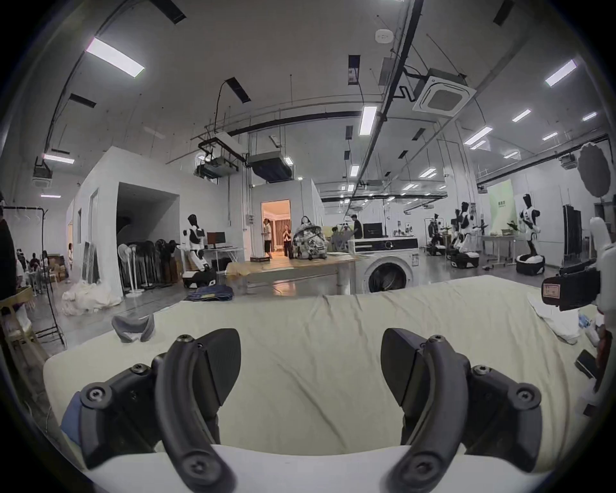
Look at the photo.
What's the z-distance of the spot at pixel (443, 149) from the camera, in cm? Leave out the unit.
502.4
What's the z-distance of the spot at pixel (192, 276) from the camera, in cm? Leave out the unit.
317.1
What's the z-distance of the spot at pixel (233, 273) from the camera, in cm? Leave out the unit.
94.1
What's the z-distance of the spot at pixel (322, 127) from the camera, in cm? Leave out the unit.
616.4
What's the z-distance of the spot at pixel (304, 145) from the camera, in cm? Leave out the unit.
739.3
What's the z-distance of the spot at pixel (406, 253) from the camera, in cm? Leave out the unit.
141.1
